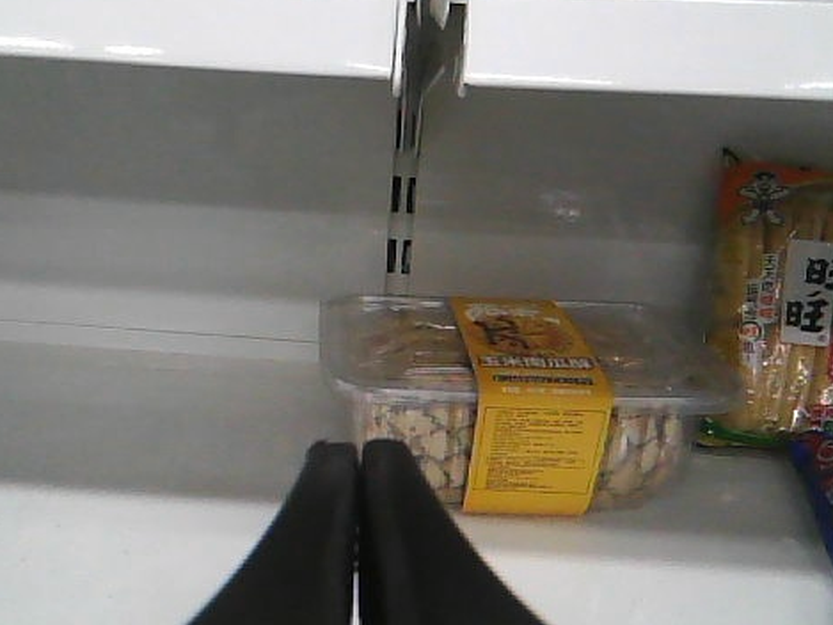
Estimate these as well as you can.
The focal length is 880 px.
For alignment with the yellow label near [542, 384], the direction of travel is right.
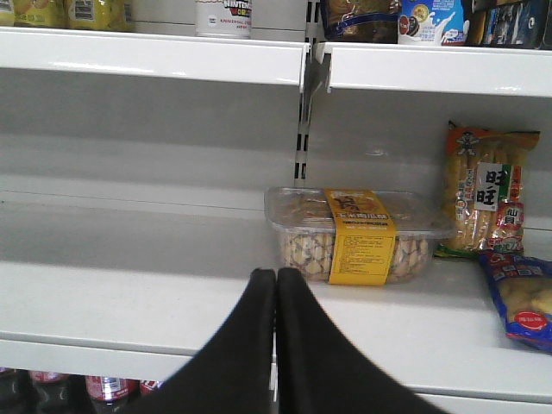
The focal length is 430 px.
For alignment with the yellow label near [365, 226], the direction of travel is right.
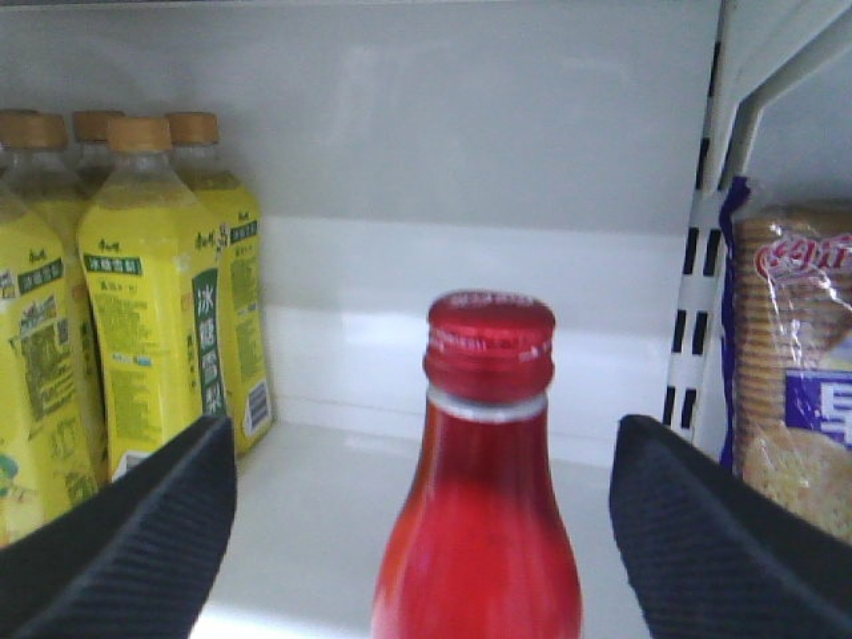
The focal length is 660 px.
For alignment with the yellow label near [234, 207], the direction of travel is left.
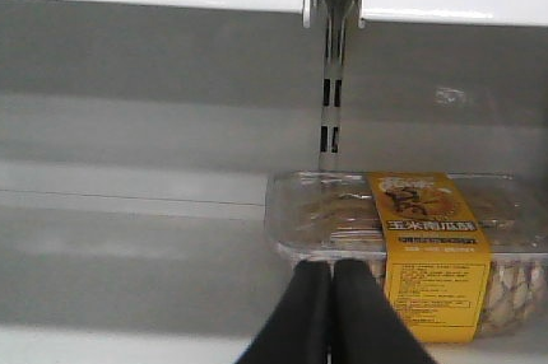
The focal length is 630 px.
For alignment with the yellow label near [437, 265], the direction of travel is right.
